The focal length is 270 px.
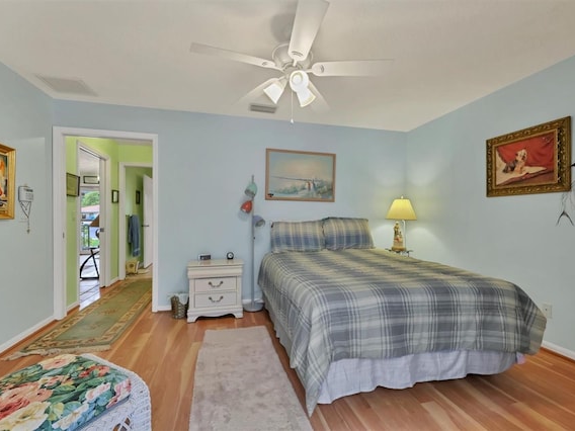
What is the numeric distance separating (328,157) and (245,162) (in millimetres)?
1132

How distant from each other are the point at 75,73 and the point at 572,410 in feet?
14.3

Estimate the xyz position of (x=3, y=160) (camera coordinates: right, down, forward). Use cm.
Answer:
(-229, -45, 217)

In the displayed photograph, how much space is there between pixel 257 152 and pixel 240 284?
1.65 meters

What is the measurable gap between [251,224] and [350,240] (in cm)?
126

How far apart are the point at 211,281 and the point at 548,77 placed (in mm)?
3619

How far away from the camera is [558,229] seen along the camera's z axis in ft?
7.28

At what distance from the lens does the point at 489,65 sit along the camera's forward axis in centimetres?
223

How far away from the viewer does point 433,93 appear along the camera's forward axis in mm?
2746

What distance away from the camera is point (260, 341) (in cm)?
241

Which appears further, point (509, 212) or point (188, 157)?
point (188, 157)

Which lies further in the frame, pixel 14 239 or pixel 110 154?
pixel 110 154

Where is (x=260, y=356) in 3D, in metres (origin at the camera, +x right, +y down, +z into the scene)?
(-0.21, 1.12, 2.14)

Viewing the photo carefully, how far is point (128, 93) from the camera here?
2.75 meters

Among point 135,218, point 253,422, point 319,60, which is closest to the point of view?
point 253,422

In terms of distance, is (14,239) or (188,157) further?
(188,157)

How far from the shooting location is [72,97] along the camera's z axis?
287cm

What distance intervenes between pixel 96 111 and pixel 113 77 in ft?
2.54

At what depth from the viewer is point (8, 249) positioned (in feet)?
7.35

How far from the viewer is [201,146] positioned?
326 centimetres

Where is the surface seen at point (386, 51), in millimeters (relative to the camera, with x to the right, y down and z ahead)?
(749, -1249, 2041)

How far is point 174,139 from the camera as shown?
10.4 ft

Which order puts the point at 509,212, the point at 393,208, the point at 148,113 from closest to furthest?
the point at 509,212 → the point at 148,113 → the point at 393,208
